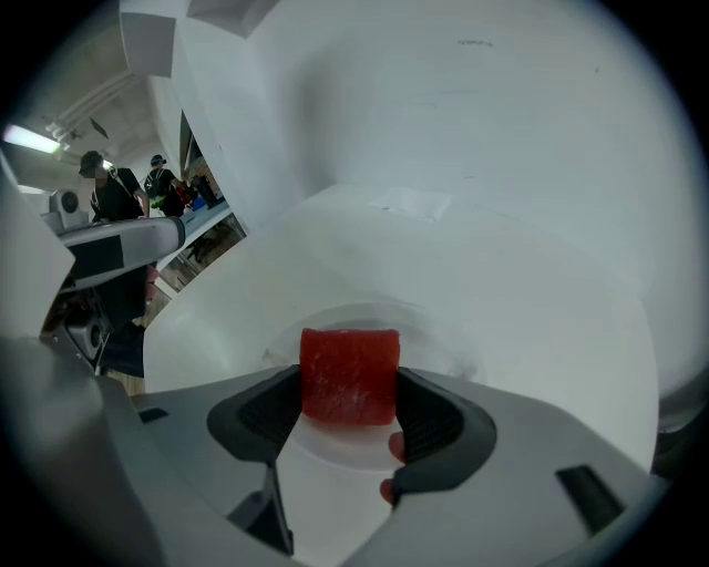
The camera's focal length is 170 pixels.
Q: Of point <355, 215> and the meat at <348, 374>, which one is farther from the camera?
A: point <355, 215>
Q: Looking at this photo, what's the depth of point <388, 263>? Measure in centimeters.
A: 20.8 cm
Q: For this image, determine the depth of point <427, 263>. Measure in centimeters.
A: 19.7 cm
